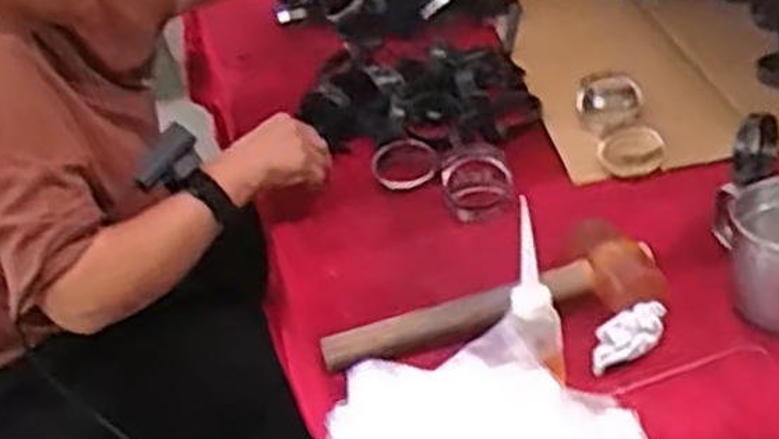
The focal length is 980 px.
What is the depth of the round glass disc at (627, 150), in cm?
105.6
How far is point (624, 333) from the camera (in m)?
0.78
